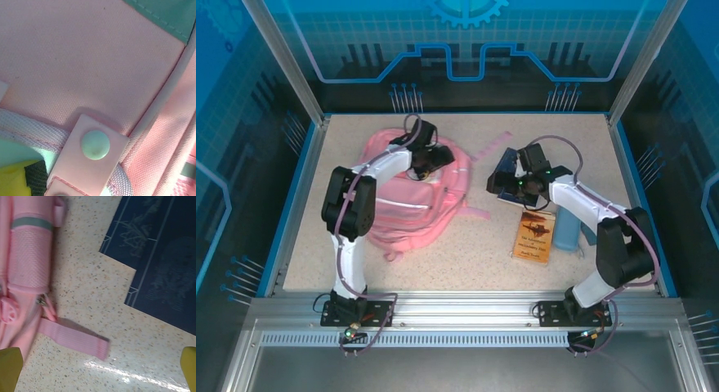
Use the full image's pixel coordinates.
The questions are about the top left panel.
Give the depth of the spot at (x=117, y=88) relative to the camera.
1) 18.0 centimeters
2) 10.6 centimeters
2) 10.6 centimeters
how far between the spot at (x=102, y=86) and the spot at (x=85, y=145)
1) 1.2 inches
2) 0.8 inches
1) 1.2 inches
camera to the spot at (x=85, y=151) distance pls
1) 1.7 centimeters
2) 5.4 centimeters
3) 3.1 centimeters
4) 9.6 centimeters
4) 9.6 centimeters
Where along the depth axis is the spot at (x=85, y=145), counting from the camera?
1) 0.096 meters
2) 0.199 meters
1) 0.096 meters
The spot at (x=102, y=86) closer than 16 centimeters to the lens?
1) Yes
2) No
1) Yes
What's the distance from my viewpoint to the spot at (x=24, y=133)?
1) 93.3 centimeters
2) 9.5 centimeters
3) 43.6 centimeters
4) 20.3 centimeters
2) 9.5 centimeters
